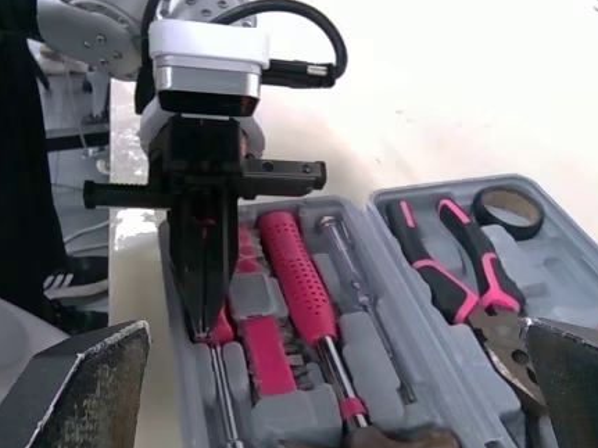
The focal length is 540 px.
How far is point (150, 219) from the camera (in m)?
0.355
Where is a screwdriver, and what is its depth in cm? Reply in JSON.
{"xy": [332, 228], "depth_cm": 33.6}
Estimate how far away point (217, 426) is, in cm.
23.9
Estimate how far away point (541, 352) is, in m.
0.096
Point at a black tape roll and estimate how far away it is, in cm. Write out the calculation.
Position in the image: (523, 221)
Edges: (476, 197), (541, 224)
Size in the image = √((541 − 476)² + (224 − 197)²) = 70 px
Physical size ≈ 4.3 cm
Depth = focal length × physical size / size in the image = 540 × 4.3 / 70 = 33.2 cm
